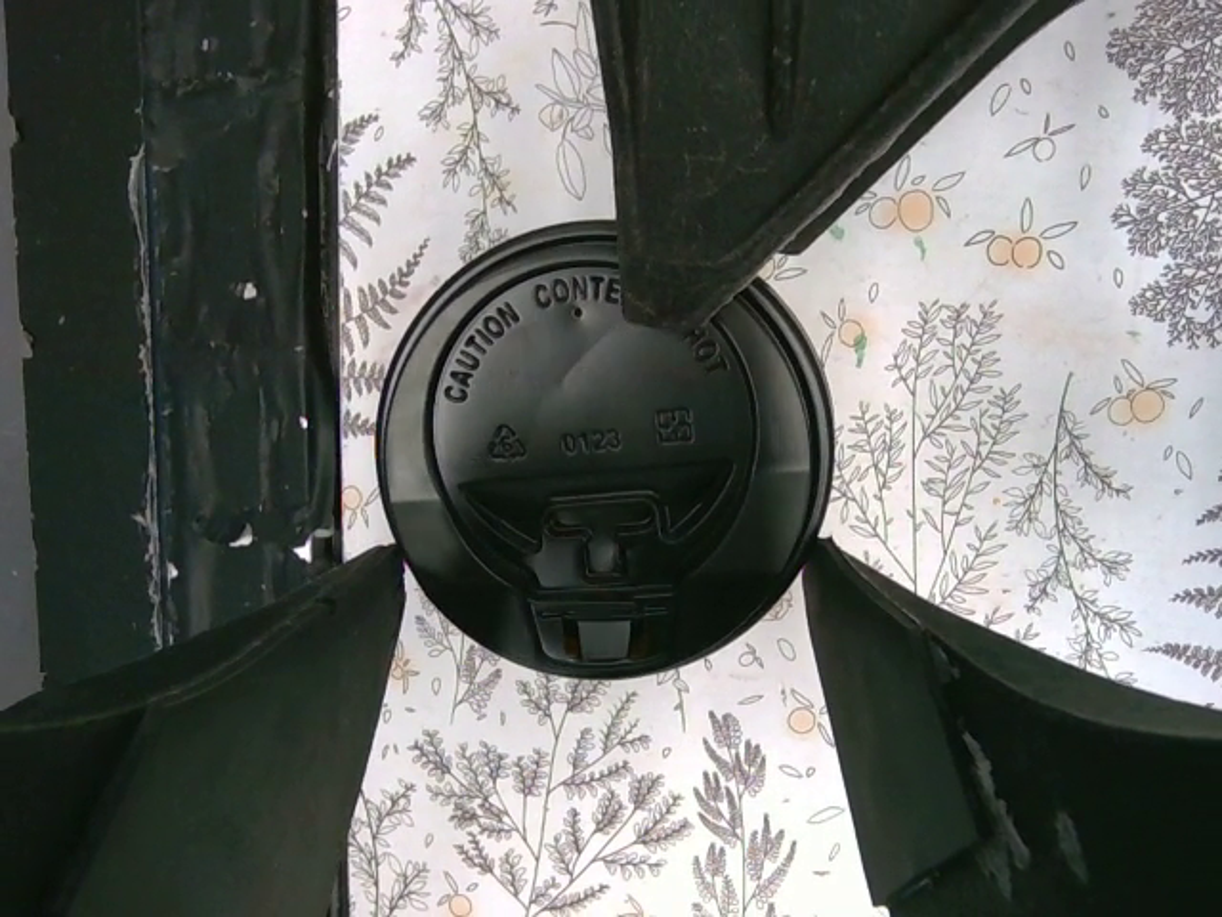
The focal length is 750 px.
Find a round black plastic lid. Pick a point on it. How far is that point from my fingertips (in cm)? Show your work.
Where the fingertips would meet: at (604, 563), depth ≈ 14.9 cm
Round black plastic lid: at (604, 486), depth ≈ 14.0 cm
Ahead = object depth - fingertip depth = 14.0 - 14.9 = -0.9 cm
Right of the fingertips ≈ 0.0 cm
Down from the fingertips ≈ -1.6 cm
Straight-line distance = sqrt(ahead^2 + right^2 + down^2) = sqrt((-0.9)^2 + 0.0^2 + (-1.6)^2) = 1.8 cm
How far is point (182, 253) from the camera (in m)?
0.277
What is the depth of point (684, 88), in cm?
10.0
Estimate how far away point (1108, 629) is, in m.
0.240
